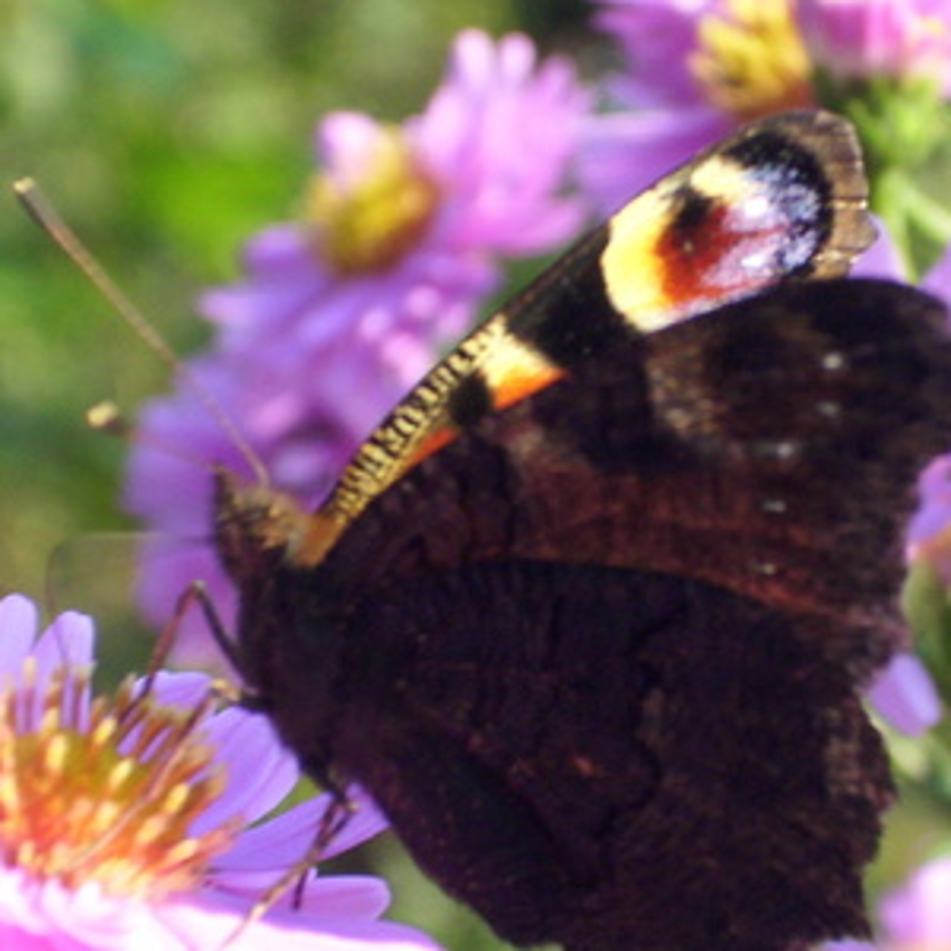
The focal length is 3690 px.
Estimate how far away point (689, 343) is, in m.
0.16
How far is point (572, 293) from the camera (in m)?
0.16
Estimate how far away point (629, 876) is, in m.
0.16
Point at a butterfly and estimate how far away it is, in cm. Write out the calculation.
Pixel: (629, 581)
Edge pixels: (496, 930), (813, 112)
Apparent size = √((813 − 496)² + (930 − 112)²) = 877 px
Physical size ≈ 3.8 cm
Depth = focal length × physical size ÷ apparent size = 3690 × 3.8 ÷ 877 = 16.0 cm
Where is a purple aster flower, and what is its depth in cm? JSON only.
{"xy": [45, 838], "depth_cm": 15.1}
